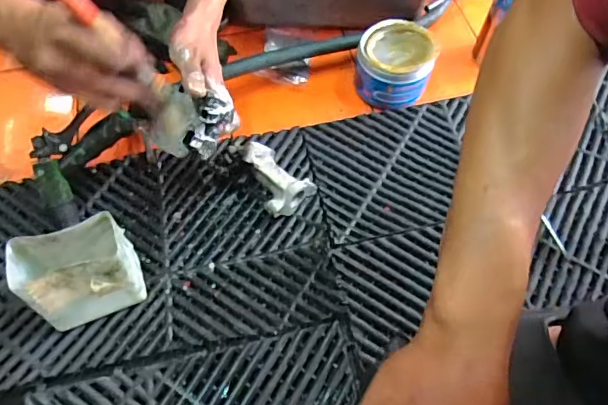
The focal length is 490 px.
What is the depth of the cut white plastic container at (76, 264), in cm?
49.6
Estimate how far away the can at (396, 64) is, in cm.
66.9
